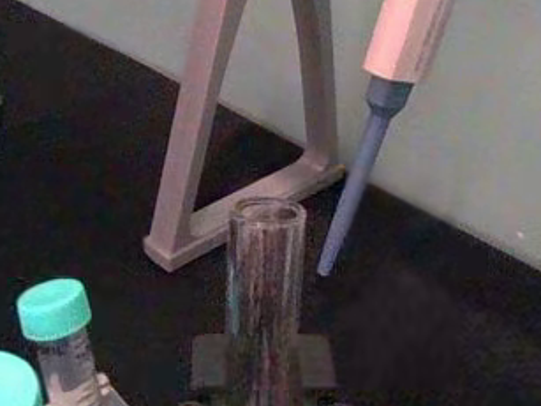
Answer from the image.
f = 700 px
Operator: Check whether the distance from the camera to the spot at <62, 73> exceeds 100 centimeters. Return a boolean.
Robot: False
Operator: Depth estimate for the spot at <187, 129>, please. Report lengths in centimeters. Roughly is fine. Number only.
Robot: 38
Operator: Work out how far the spot at <48, 382> is from the camera's viewpoint. Report lengths in centimeters. Roughly is fine. Number only.
Robot: 23
Operator: From the spot at <483, 83>, how far is the spot at <22, 313> (centimeters)? Roughly is fine. Number only.
Robot: 32
Operator: I'd like to know the distance between the spot at <538, 138> and the spot at <187, 129>. Report lengths in centimeters. Roughly is fine. Number only.
Robot: 21
Operator: farther from camera: the spot at <538, 138> or the spot at <22, 313>?
Robot: spot at <538, 138>
Operator: Looking at this photo, is the spot at <397, 92> or the spot at <483, 83> farther from where the picture was taken?
Robot: spot at <483, 83>
